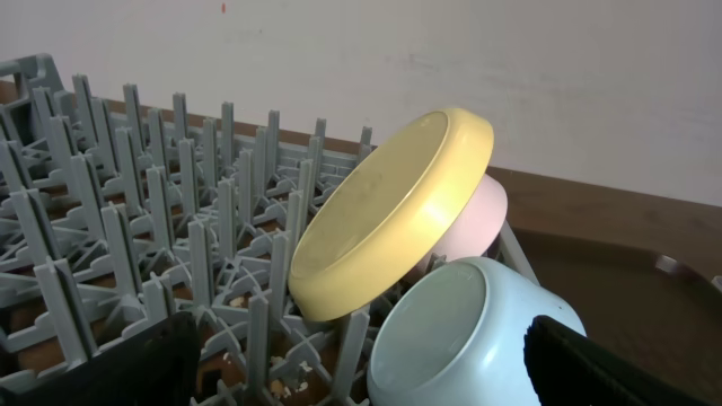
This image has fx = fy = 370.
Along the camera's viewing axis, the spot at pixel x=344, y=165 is 48.8 cm out.
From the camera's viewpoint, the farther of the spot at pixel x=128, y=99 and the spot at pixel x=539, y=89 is the spot at pixel x=539, y=89.
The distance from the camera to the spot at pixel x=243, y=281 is 28.6 cm.
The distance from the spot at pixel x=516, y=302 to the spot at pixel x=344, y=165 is 35.3 cm.
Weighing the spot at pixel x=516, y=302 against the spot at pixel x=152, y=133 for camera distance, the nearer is the spot at pixel x=516, y=302.
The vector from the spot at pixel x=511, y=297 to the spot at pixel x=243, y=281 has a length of 20.3 cm.
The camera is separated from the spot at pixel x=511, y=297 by 16.2 cm.
